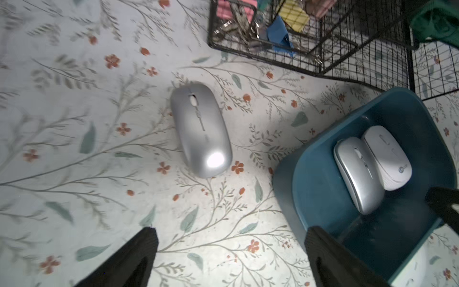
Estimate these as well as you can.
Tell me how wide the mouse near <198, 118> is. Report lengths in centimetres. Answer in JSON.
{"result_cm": 5.6}
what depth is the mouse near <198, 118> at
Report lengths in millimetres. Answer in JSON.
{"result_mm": 187}
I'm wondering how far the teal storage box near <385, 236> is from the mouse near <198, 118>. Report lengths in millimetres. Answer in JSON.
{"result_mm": 282}
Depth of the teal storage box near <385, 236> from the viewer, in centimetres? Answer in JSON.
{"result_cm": 21.2}
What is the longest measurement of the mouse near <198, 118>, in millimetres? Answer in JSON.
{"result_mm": 108}
